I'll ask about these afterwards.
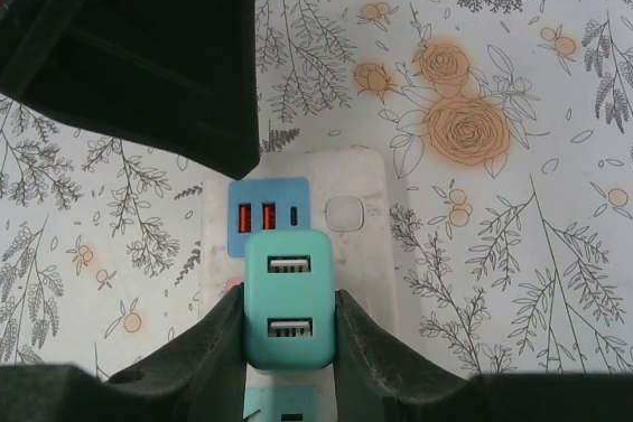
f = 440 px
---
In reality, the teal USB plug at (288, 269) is 2.5 centimeters wide.
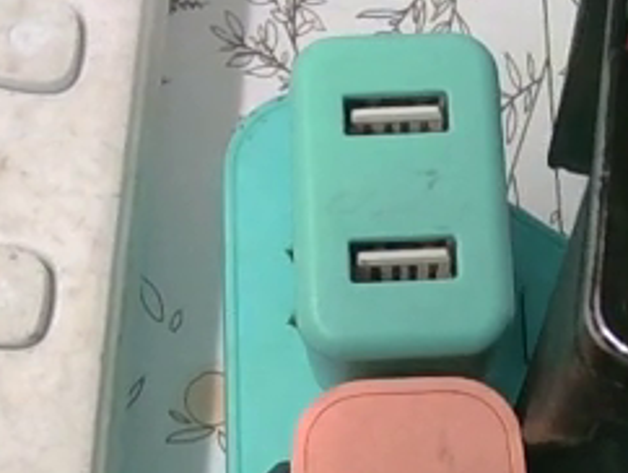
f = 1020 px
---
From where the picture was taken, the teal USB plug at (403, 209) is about 11.7 centimeters away.
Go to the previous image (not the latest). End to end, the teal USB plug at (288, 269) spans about 3.9 centimeters.
